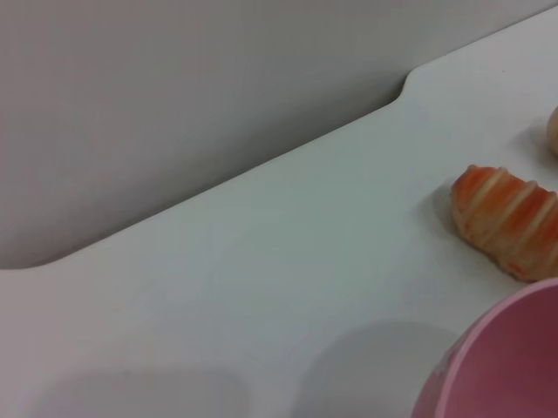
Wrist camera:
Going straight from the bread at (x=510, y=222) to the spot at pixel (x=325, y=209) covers 118 millimetres.
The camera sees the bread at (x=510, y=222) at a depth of 333 millimetres.
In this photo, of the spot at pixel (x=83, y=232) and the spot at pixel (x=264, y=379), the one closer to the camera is the spot at pixel (x=264, y=379).
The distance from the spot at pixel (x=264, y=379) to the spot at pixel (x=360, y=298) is 80 millimetres.
